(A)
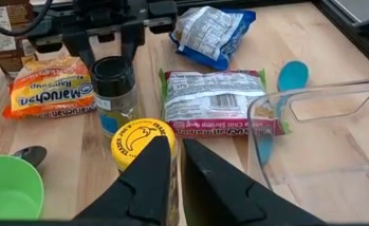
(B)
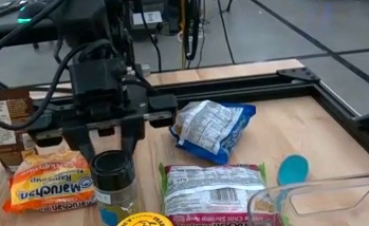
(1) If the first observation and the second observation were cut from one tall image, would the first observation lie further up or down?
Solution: Down
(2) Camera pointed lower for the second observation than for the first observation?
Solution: No
